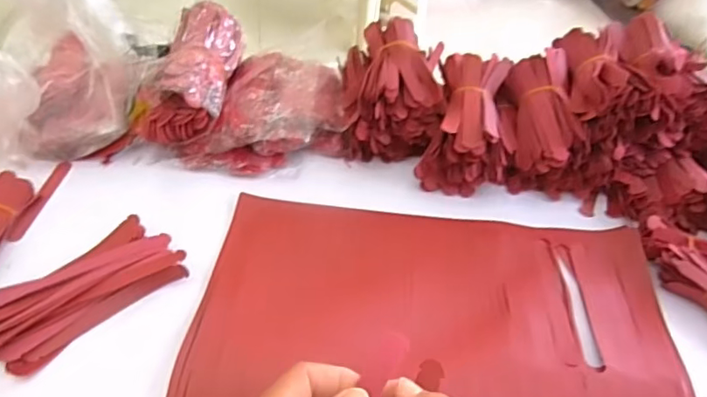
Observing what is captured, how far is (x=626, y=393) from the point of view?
1.505ft

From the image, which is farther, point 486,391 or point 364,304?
point 364,304

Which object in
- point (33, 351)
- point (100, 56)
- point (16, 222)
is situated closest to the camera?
point (33, 351)

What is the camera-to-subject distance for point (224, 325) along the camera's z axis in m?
0.468

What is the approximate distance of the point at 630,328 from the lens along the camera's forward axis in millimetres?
505

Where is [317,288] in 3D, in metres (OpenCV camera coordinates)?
(-0.034, 0.084, 0.514)

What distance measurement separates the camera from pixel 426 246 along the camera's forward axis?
555 millimetres

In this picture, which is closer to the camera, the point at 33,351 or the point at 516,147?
the point at 33,351

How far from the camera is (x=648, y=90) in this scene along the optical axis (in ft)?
1.840

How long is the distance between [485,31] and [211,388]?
2026 millimetres

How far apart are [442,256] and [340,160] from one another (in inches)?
7.11

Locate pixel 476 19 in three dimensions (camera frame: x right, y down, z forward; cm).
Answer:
(48.2, -70.1, 214.3)

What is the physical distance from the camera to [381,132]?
625 millimetres

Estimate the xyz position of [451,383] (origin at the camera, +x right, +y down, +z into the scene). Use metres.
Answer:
(0.082, 0.154, 0.455)

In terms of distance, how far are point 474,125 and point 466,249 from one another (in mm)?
132

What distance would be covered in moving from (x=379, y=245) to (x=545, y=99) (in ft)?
0.826

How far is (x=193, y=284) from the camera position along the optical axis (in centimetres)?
50.3

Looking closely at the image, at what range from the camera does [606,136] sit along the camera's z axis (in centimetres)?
59.1

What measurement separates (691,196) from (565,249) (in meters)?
0.158

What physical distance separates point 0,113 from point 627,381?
0.662 m

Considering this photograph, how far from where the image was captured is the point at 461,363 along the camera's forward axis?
1.546 ft

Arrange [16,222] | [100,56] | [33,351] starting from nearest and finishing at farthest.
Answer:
1. [33,351]
2. [16,222]
3. [100,56]

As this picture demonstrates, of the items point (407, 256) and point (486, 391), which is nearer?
point (486, 391)
